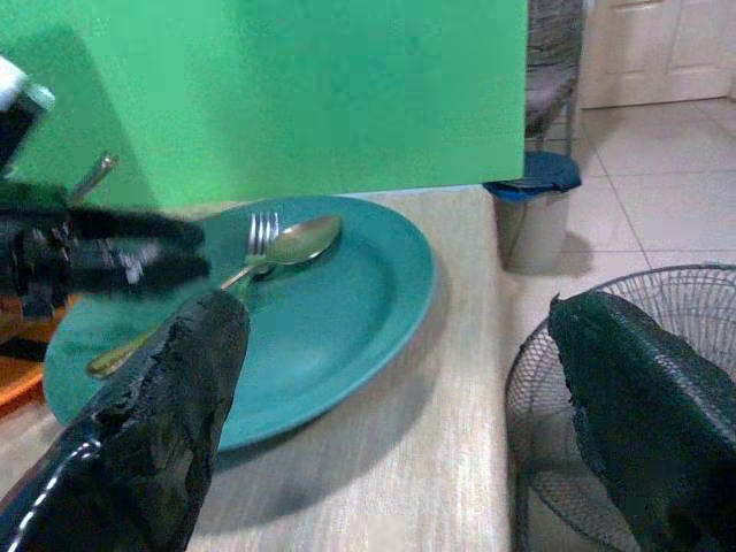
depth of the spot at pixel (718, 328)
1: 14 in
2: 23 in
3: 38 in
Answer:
2
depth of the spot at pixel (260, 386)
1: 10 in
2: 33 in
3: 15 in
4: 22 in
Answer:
1
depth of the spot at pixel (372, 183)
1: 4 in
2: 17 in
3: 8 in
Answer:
2
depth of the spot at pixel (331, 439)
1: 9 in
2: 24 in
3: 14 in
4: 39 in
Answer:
1
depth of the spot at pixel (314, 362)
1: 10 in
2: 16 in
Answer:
1
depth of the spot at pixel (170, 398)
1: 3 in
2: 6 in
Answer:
1
